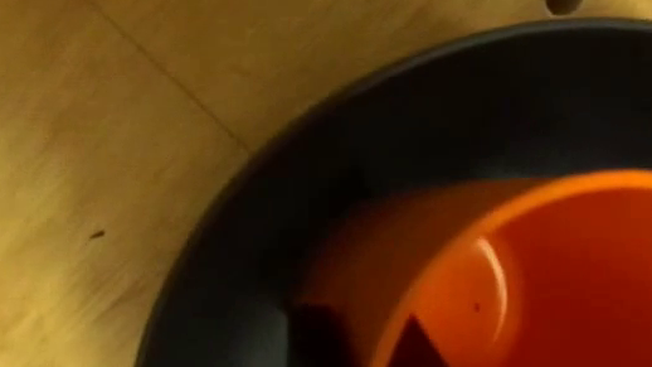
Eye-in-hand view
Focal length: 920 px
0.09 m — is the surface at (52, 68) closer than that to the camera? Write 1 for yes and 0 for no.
0
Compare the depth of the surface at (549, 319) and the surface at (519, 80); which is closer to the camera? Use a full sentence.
Checking the surface at (549, 319) against the surface at (519, 80), the one with less depth is the surface at (519, 80).
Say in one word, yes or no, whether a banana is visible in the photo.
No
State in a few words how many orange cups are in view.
One orange cup
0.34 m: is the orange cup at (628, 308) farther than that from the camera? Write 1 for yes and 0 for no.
0
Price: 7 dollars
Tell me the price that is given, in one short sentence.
The price is 7 dollars.
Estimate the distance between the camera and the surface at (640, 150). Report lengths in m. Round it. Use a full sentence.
Seen from the camera, the surface at (640, 150) lies at a depth of 0.21 m.
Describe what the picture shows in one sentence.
An orange cup sits on a round black plate or dish on a light brown, wood-like surface.
